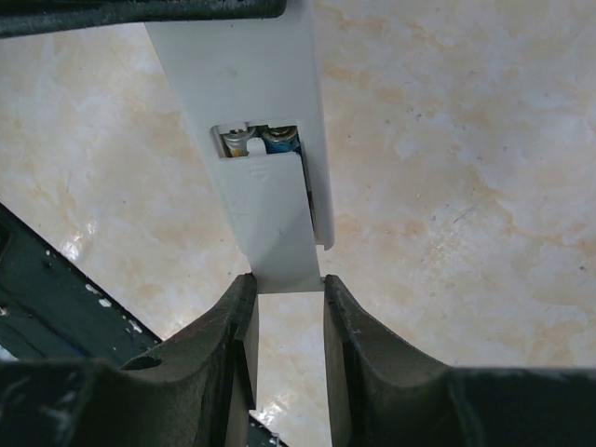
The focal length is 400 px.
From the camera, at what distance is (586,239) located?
25.2cm

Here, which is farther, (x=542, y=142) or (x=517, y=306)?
(x=517, y=306)

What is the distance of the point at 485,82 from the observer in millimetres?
241

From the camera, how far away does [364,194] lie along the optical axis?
0.273 m

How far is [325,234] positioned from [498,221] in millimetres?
179

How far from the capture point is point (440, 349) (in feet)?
0.951

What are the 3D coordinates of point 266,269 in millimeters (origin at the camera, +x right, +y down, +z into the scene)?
(-11, 16, 140)

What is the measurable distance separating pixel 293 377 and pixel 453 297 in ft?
0.456

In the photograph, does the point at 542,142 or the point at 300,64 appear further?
the point at 542,142

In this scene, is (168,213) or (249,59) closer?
(249,59)

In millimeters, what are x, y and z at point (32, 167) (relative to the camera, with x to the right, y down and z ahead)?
(-212, -45, 320)

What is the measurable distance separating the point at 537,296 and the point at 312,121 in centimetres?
24.3

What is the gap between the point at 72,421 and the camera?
0.031 meters

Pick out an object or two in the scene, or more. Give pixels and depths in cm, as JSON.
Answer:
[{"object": "remote", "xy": [266, 65], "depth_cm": 8.5}, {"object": "white cover plate", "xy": [272, 220], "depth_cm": 12.1}]

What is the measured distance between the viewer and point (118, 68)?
0.934 ft

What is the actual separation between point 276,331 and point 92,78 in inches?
9.11

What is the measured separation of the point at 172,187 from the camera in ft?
0.983

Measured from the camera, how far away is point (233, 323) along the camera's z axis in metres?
0.095
